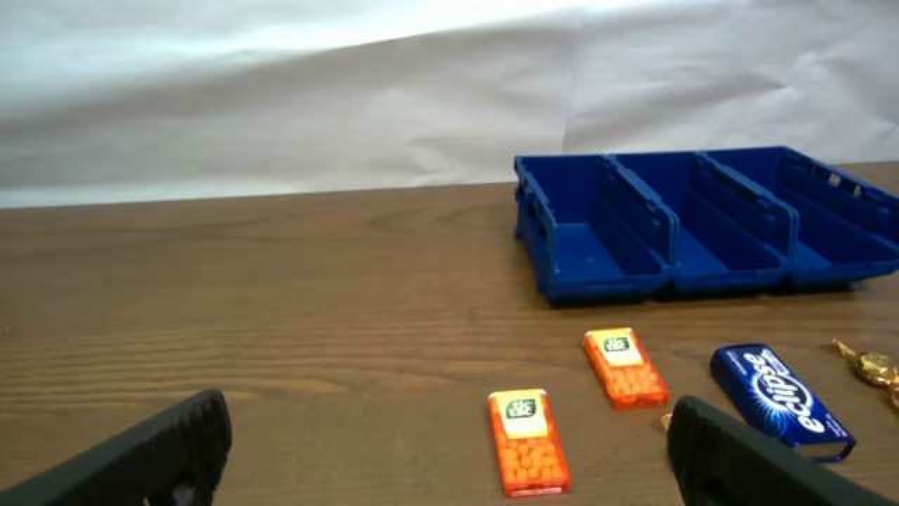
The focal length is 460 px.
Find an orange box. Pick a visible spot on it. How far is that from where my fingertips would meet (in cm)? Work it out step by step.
Where the fingertips would meet: at (440, 422), depth ≈ 9.6 cm
Orange box: at (528, 449), depth ≈ 26.4 cm
Forward = object depth - fingertip depth = 26.4 - 9.6 = 16.8 cm
Right of the fingertips ≈ 5.2 cm
Down from the fingertips ≈ 7.7 cm
Distance = sqrt(forward^2 + right^2 + down^2) = sqrt(16.8^2 + 5.2^2 + 7.7^2) = 19.2 cm
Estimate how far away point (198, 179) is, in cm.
59.4
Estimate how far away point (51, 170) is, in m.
0.57
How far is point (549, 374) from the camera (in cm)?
33.0
